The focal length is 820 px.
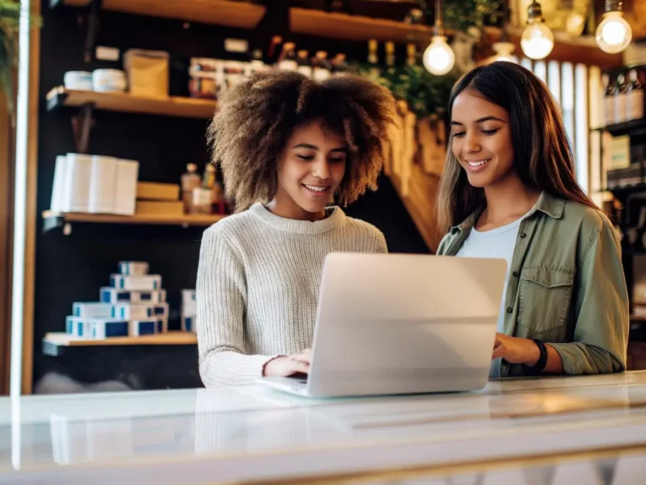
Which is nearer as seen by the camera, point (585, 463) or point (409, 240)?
point (585, 463)

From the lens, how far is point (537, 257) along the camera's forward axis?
5.57 feet

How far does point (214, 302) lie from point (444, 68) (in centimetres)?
225

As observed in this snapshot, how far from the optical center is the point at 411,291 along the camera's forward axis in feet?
3.65

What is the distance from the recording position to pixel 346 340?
110 centimetres

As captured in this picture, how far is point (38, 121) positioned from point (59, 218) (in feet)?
1.71

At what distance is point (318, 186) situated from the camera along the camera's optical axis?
1.81 meters

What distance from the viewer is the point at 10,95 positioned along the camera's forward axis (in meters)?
2.84

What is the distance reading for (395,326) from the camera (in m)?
1.11

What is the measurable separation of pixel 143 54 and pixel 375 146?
191 cm

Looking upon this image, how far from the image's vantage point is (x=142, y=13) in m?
3.81

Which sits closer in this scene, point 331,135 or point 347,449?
point 347,449

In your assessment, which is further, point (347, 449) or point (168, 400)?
point (168, 400)

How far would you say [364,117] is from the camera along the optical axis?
1.91 metres

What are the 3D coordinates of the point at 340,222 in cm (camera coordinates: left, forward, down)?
(-4, 192, -5)

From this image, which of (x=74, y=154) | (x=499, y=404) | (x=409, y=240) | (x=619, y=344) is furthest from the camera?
(x=409, y=240)

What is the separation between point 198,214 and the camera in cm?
367

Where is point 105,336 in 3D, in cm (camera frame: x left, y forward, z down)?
(89, 340, 39)

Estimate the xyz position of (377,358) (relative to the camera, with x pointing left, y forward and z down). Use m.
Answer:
(-0.08, 1.13, 0.16)

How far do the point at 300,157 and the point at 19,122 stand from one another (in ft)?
7.18

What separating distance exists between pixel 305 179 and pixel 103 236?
2.14 m

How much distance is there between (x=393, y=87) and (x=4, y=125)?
5.93 ft

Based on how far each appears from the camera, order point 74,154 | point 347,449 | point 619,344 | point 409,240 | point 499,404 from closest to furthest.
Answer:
1. point 347,449
2. point 499,404
3. point 619,344
4. point 74,154
5. point 409,240
